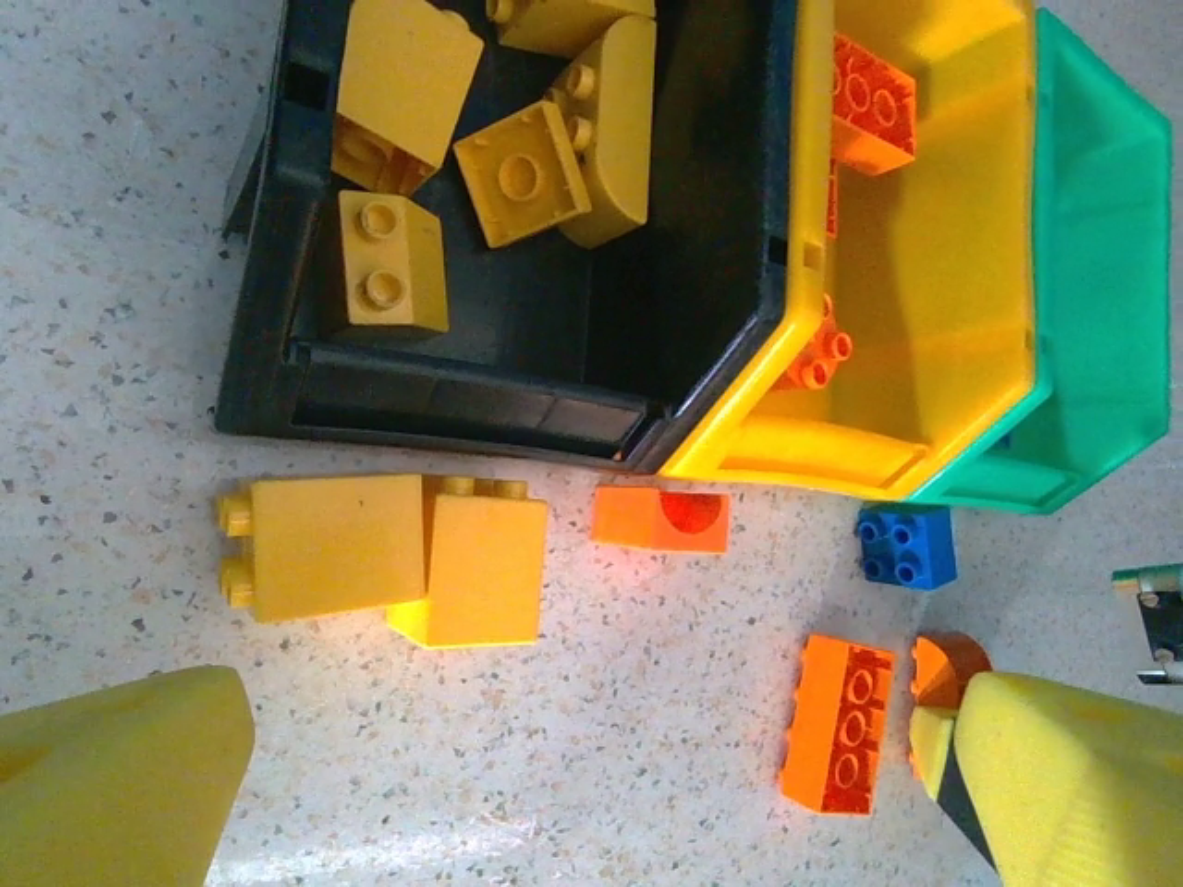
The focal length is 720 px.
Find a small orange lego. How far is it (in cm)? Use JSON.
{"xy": [660, 516], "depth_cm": 21.6}
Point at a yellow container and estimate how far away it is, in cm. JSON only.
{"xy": [925, 315], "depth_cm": 26.9}
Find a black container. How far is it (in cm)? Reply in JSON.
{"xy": [463, 398], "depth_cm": 17.3}
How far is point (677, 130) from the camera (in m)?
0.208
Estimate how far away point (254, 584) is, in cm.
15.5
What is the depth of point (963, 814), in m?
0.281
